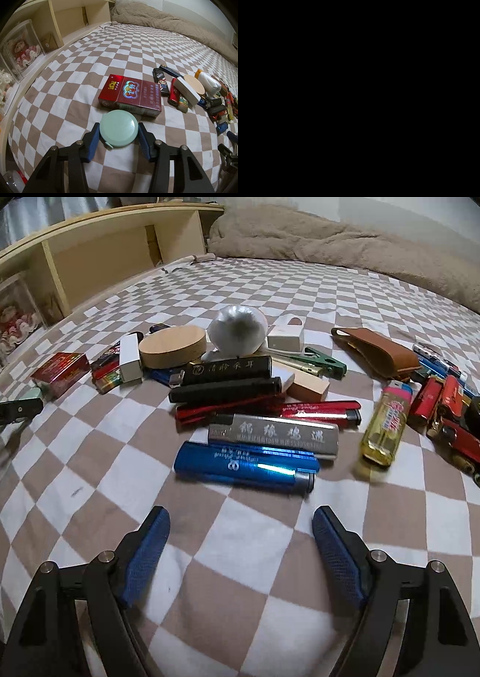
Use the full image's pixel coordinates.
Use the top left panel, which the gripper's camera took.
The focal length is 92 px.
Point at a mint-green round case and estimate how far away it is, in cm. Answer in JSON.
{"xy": [118, 129], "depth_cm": 10.6}
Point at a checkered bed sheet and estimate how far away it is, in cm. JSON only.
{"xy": [74, 82], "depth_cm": 17.0}
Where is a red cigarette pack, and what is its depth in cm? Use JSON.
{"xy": [129, 95], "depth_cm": 12.5}
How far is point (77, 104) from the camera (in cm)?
13.9
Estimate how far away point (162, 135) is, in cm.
11.2
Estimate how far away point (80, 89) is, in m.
0.158
